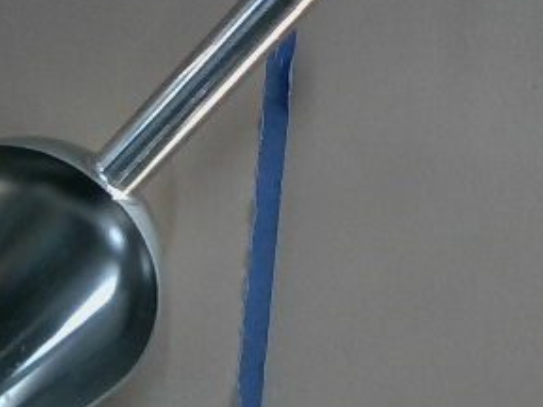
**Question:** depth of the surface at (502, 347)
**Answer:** 0.343 m.

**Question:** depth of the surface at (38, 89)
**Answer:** 0.322 m.

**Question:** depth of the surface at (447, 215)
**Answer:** 0.333 m.

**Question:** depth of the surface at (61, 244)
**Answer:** 0.295 m.

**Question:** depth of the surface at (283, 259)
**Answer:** 0.335 m.

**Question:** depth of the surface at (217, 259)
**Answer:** 0.334 m.

